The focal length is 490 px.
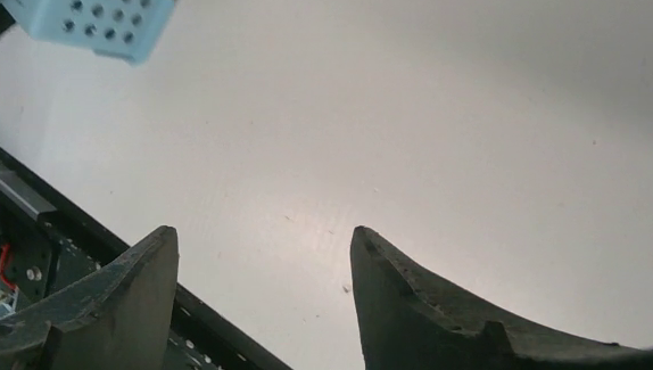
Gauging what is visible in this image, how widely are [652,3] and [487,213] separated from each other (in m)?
0.109

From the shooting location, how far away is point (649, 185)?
220mm

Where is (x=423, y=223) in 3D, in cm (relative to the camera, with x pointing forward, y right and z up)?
(26.7, 5.0, -2.0)

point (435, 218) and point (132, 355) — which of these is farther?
point (435, 218)

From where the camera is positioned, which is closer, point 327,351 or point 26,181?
point 327,351

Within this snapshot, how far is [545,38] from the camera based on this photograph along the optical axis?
23.1 cm

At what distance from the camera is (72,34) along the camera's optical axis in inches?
11.80

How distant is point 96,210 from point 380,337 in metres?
0.349

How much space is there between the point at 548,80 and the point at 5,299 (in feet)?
1.677

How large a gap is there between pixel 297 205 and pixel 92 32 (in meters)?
0.179

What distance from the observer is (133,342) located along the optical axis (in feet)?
0.315

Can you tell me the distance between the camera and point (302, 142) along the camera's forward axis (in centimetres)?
29.5

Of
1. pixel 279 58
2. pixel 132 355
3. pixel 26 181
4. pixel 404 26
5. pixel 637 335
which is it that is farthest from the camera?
pixel 26 181

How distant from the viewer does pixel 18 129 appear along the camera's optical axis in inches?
17.20

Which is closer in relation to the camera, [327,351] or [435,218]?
[435,218]

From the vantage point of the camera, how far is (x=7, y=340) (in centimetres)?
6.2

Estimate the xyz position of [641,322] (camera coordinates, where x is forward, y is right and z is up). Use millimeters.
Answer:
(228, 135, -59)

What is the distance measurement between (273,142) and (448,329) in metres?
0.238

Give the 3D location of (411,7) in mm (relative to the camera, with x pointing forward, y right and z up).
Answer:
(256, 43, 91)

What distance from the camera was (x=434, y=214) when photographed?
0.264 meters

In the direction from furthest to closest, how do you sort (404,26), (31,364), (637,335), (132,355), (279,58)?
1. (279,58)
2. (404,26)
3. (637,335)
4. (132,355)
5. (31,364)

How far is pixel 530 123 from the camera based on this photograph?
238 millimetres

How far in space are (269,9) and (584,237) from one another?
0.208 m
